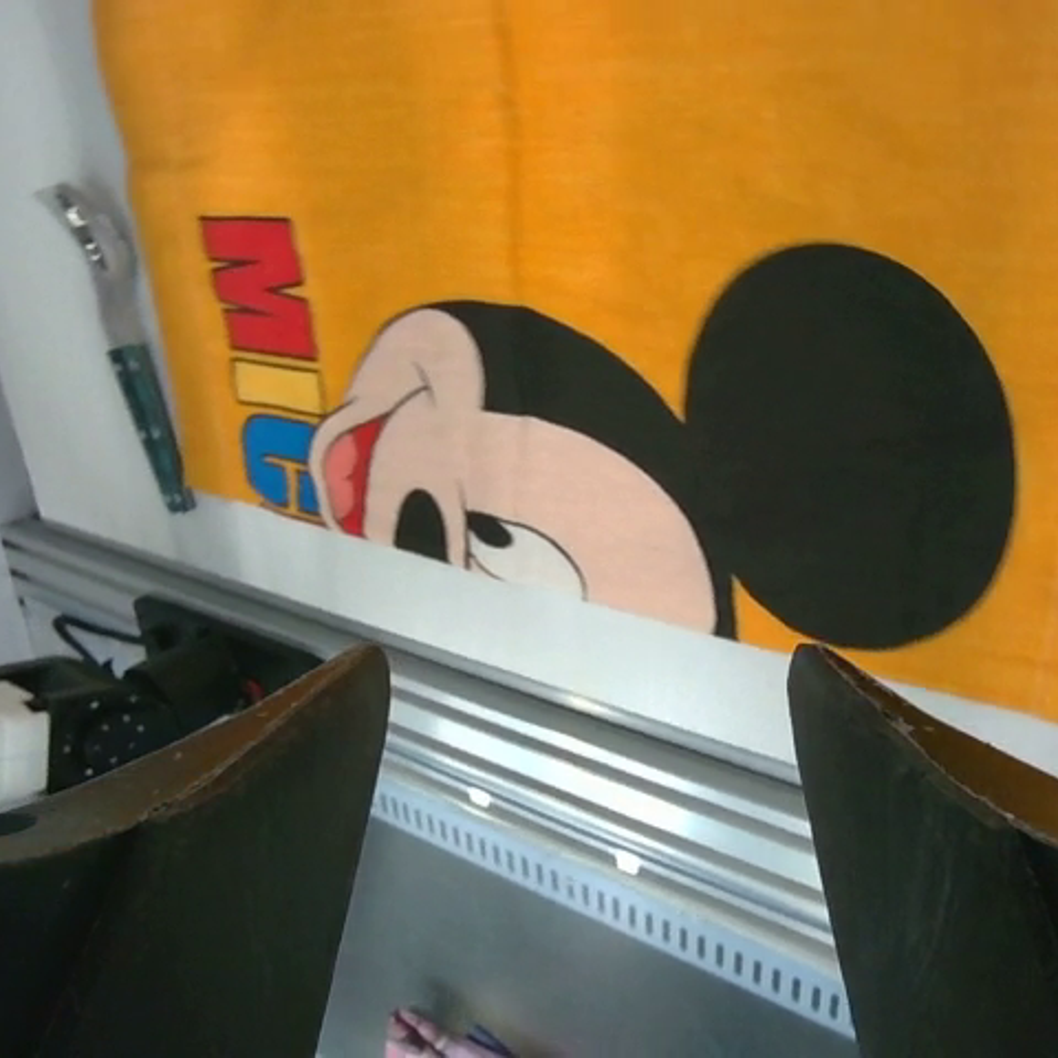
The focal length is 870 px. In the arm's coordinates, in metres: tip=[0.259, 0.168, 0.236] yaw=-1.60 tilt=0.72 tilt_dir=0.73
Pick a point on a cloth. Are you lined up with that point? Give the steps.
Cloth: pixel (856, 325)
Going straight down, the gripper lands at: (894, 413)
Offset right in the image ≈ -0.018 m
Offset up in the image ≈ 0.030 m
Image right, in the arm's axes = (cos(yaw), sin(yaw)) = (cos(-1.60), sin(-1.60)) = (-0.029, -1.000)
Image up, in the arm's axes = (-sin(yaw), cos(yaw)) = (1.000, -0.029)
Move = offset right * image right + offset up * image up = -0.018 * (-0.029, -1.000) + 0.030 * (1.000, -0.029) = (0.031, 0.017) m
Target = tip + move = (0.259, 0.168) + (0.031, 0.017) = (0.290, 0.185) m
Distance to move = sqrt(0.031^2 + 0.017^2) = 0.035 m
Lined up (within 0.02 m)? 0.035 >= 0.02, so no
